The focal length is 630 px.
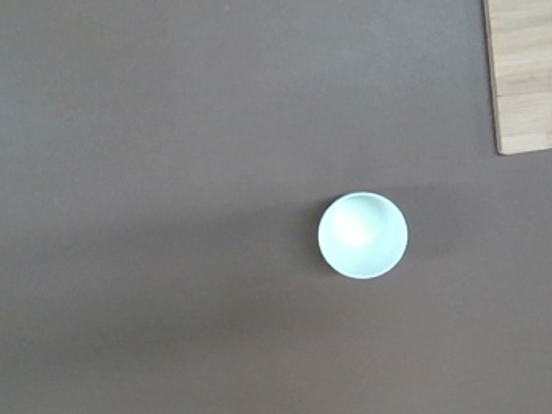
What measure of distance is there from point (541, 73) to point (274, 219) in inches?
11.40

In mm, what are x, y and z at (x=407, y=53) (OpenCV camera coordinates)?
(125, -144, 584)

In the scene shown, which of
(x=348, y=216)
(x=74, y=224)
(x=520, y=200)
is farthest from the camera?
(x=74, y=224)

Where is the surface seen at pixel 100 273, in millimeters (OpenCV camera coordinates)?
(-175, 67, 642)

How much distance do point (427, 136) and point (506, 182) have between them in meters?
0.091

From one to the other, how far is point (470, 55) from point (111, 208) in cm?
37.7

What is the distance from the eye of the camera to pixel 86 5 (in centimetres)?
60.3

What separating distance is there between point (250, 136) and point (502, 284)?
292 millimetres

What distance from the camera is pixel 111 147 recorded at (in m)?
0.622

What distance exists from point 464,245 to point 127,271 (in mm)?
338

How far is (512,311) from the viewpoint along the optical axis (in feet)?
2.006

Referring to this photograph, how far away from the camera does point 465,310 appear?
0.615 m

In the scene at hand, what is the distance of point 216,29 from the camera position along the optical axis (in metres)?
0.596

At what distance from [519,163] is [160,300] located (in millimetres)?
382

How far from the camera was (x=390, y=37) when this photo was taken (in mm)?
583

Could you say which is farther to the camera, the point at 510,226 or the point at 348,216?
the point at 510,226

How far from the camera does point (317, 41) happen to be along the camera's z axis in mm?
590

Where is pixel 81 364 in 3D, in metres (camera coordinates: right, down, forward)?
(-0.201, 0.164, 0.660)

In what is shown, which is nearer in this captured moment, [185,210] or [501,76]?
[501,76]

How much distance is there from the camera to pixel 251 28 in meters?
0.593

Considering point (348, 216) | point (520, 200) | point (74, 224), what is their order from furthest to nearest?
point (74, 224) > point (520, 200) > point (348, 216)

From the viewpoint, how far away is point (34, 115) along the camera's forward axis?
0.624m
